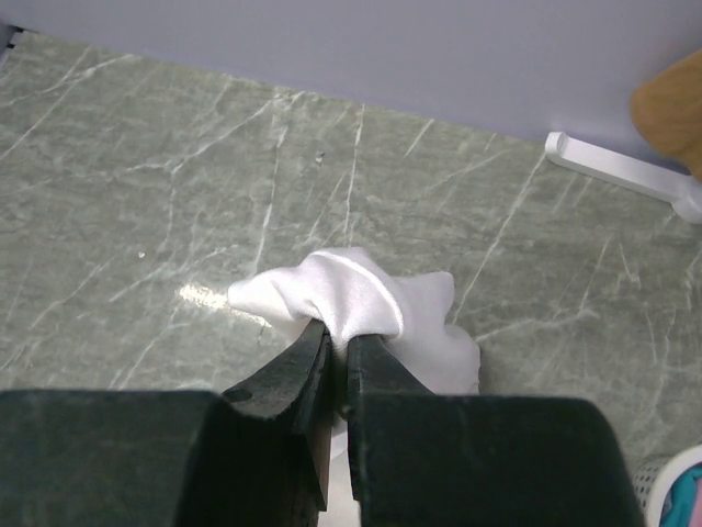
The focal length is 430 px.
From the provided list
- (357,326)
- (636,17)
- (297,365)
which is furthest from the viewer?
(636,17)

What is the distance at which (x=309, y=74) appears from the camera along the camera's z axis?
549 mm

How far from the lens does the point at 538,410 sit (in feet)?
0.11

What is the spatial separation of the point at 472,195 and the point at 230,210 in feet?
0.98

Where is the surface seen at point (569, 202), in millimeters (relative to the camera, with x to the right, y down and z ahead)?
(251, -70, 513)

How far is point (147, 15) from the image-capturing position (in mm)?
538

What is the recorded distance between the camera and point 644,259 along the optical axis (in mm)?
490

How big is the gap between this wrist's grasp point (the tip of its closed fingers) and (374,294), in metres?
0.02

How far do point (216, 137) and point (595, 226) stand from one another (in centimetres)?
48.6

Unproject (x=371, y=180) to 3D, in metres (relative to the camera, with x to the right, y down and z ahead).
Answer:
(0.015, -0.101, 0.538)

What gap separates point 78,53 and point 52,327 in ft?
1.31

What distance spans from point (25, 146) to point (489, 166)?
0.62 m

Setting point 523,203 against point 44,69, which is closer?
point 523,203

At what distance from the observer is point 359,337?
0.364ft

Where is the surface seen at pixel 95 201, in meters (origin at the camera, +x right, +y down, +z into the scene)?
(-0.343, -0.078, 0.557)

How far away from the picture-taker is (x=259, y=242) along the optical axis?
0.53 meters

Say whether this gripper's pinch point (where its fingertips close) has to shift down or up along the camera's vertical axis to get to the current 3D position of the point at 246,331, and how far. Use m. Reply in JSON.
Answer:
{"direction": "down", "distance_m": 0.062}

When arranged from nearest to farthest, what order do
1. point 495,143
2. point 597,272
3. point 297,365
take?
point 297,365
point 597,272
point 495,143

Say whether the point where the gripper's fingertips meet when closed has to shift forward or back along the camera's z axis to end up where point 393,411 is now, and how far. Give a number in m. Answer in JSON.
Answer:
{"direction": "back", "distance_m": 0.116}

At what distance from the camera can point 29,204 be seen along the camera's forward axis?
563 millimetres

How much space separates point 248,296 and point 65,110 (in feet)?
2.06

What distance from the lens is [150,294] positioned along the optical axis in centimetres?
51.9

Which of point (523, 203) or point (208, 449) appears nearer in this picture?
point (208, 449)

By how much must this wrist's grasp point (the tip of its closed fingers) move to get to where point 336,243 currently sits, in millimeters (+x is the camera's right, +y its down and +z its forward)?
(-23, -40, 371)

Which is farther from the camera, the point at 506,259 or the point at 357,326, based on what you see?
the point at 506,259

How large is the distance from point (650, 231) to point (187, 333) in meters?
0.56

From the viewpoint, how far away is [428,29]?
0.43 meters
